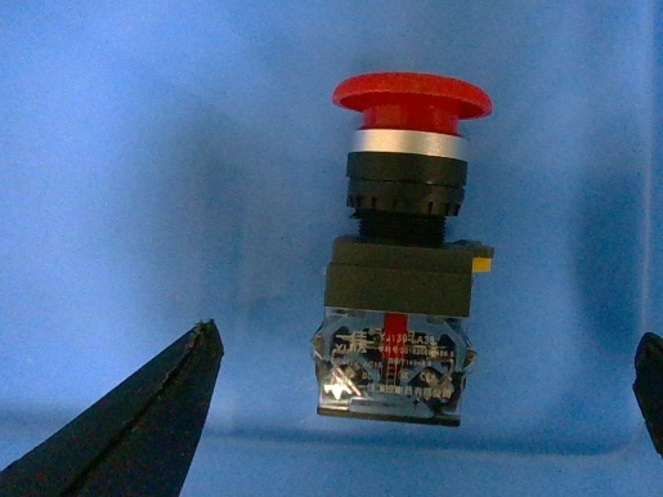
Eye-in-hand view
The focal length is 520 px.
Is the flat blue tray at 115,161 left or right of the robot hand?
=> Left
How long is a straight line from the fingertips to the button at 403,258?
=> ~1.8 centimetres
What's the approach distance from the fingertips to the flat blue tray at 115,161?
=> ~5.7 centimetres
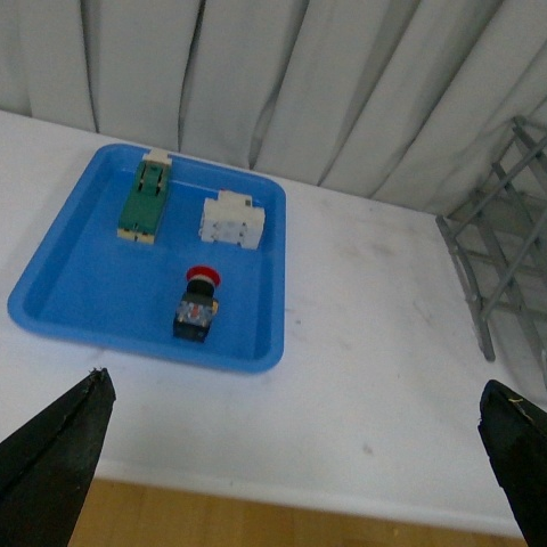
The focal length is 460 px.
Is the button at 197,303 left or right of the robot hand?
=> Left
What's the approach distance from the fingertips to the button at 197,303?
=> ~30.7 centimetres
